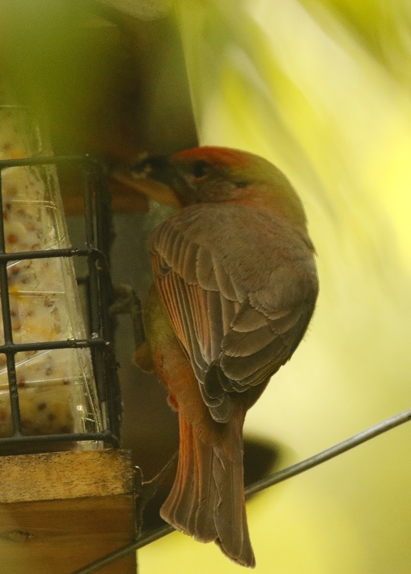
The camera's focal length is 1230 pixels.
Operator: Is the spot at pixel (132, 276) nearer the camera than the bird, or is it the reverse?
Robot: The bird.
Operator: Quick check: how far is the bird seen at (221, 321) from the spot at pixel (32, 414)? Answer in centimetres. Round it.
Robot: Around 9 cm.
Operator: So how far away from us is the spot at pixel (136, 181) in this picture? Answer in centimetres. Round it.
Robot: Maybe 60 cm.
Operator: What's the depth to the spot at pixel (32, 414)? Answer in centimetres. Round it.
Robot: Looks like 50 cm.
Operator: Compute the norm of the vector from the spot at pixel (136, 181) to the spot at pixel (132, 276). Answer in centimetres. Round it.
Robot: About 6 cm apart.
Operator: Let me know the depth of the spot at pixel (203, 454). Answer in centimetres. Round it.
Robot: The depth is 50 cm.
